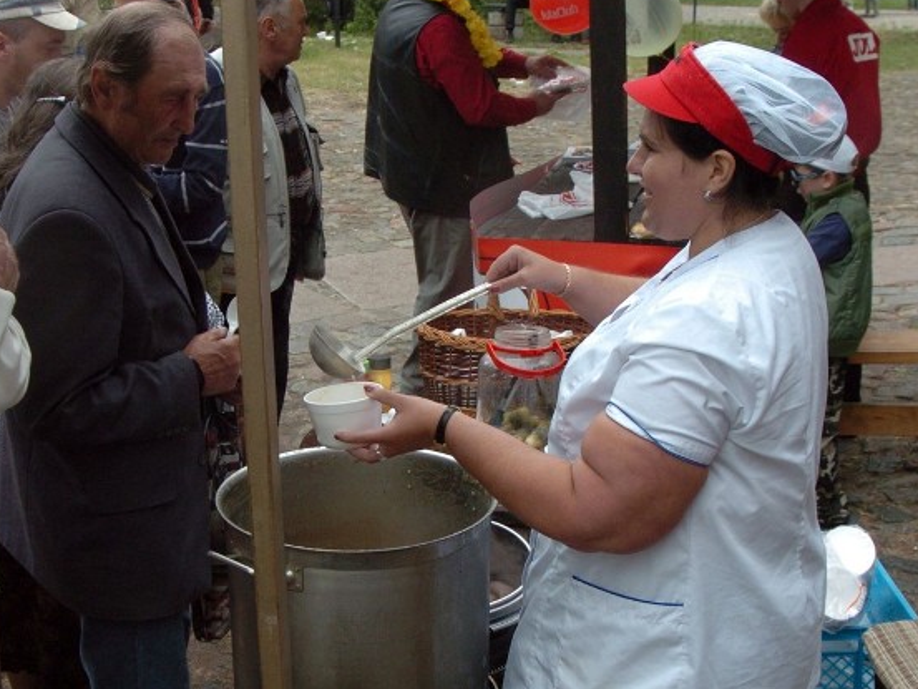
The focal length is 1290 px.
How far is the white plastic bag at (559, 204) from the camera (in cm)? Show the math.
Edges: (516, 206), (593, 206)
Actual size ≈ 30.3 cm
Size in the image = 593 - 516 = 77 px
Depth = focal length × actual size / size in the image = 1290 × 30.3 / 77 = 507.6 cm
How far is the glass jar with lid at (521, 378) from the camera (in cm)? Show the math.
Edges: (535, 324), (508, 433)
Actual size ≈ 28.9 cm
Size in the image = √((535 - 508)² + (433 - 324)²) = 112 px
Depth = focal length × actual size / size in the image = 1290 × 28.9 / 112 = 332.9 cm
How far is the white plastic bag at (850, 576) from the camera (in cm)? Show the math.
Edges: (841, 525), (841, 628)
Actual size ≈ 26.2 cm
Size in the image = 628 - 525 = 103 px
Depth = focal length × actual size / size in the image = 1290 × 26.2 / 103 = 328.1 cm
